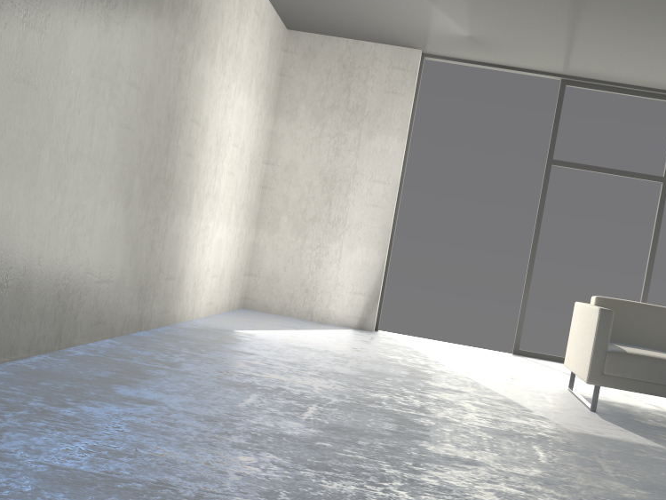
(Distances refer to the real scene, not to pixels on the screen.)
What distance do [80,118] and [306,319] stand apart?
148 inches

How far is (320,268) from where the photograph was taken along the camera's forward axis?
6.99 metres

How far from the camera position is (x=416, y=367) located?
199 inches

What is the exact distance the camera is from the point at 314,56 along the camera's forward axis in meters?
7.03

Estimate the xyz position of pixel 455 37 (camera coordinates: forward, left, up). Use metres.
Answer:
(6.36, -0.99, 1.70)

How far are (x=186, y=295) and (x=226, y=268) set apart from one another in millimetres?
942

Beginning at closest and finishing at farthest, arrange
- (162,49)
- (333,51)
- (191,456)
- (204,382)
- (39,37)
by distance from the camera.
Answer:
1. (191,456)
2. (39,37)
3. (204,382)
4. (162,49)
5. (333,51)

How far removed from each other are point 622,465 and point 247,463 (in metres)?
1.63

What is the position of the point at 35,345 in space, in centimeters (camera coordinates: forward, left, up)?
(346, 128, -42)

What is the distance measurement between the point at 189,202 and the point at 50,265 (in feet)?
5.82

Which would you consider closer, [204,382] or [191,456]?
[191,456]

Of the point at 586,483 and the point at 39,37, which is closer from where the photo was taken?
the point at 586,483

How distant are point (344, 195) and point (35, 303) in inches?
153

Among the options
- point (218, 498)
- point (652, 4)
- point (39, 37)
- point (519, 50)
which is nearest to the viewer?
point (218, 498)

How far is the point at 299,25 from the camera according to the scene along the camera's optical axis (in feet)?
22.5

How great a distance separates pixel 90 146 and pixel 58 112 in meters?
0.34

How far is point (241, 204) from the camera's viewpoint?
6.50 metres

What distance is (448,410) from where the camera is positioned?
3709 millimetres

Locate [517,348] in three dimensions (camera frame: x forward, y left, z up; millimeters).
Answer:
(6917, -1644, -879)

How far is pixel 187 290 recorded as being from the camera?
544cm

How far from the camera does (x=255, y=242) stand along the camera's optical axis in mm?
7075

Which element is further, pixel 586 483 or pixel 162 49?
pixel 162 49

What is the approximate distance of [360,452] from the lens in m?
2.67
